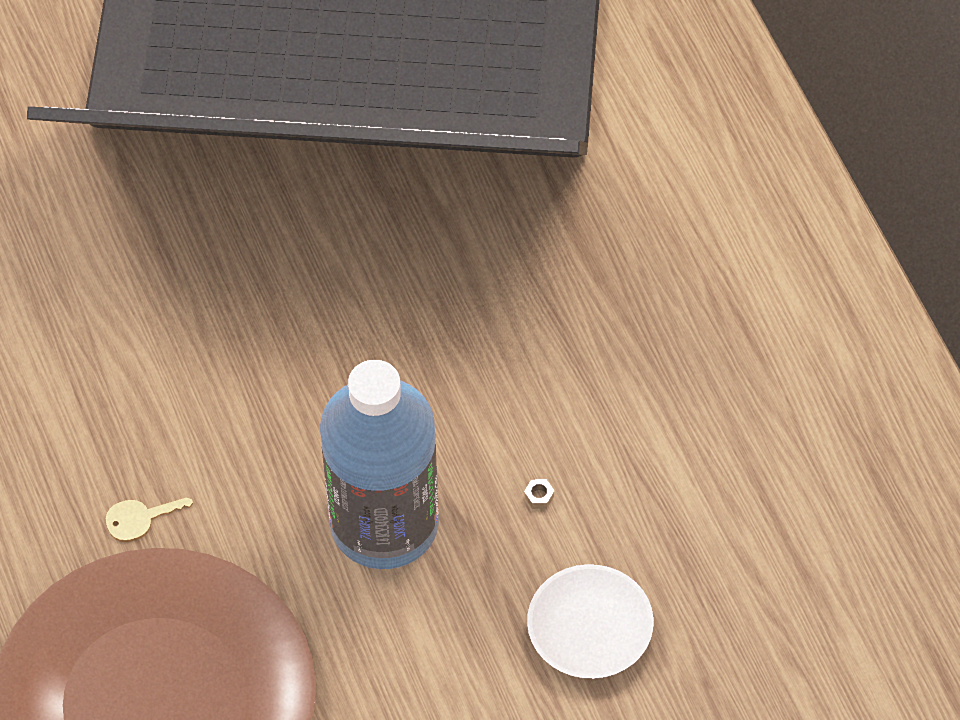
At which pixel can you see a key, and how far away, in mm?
(137,518), 2140 mm

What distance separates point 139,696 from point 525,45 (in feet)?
1.730

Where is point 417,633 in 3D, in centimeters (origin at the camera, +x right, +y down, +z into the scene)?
(-3.8, 16.7, 210.2)

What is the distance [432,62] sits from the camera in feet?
7.545

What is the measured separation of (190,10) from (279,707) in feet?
1.701

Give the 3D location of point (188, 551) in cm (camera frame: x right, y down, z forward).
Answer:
(-17.9, 11.7, 211.4)

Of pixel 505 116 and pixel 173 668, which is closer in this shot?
pixel 173 668

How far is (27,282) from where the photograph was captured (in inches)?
87.86

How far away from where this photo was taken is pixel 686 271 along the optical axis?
2.230 meters

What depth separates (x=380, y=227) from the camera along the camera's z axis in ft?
7.382

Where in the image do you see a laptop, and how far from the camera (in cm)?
(348,72), 229.6 cm

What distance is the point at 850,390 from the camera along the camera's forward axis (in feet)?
7.167

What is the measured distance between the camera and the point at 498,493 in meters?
2.150

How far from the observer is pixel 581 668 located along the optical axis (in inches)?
81.91

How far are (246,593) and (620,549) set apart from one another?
0.761 feet

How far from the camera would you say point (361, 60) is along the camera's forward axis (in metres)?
2.302

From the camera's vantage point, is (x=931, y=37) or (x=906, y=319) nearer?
(x=906, y=319)

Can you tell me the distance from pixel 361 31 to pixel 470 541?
1.264 feet

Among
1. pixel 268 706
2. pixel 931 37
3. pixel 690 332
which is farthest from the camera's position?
pixel 931 37
